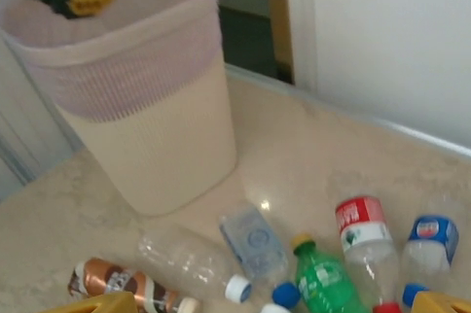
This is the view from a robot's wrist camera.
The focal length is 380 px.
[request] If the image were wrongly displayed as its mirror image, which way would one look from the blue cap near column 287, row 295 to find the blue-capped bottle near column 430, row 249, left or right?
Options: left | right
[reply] left
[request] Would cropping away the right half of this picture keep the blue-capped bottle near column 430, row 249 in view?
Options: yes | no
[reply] no
